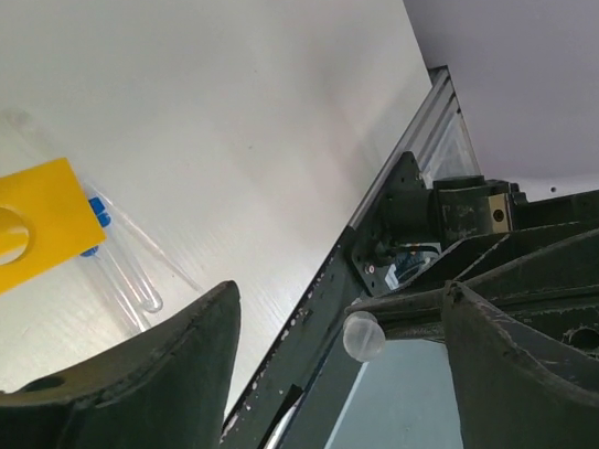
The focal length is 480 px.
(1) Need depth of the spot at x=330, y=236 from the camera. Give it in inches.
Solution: about 19.1 inches
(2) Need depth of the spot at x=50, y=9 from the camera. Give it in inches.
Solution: about 11.4 inches
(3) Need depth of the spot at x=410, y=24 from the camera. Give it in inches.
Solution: about 25.5 inches
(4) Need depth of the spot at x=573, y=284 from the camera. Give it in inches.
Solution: about 5.9 inches
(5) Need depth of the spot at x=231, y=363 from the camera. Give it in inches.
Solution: about 5.4 inches
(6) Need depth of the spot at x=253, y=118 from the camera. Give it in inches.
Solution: about 16.1 inches
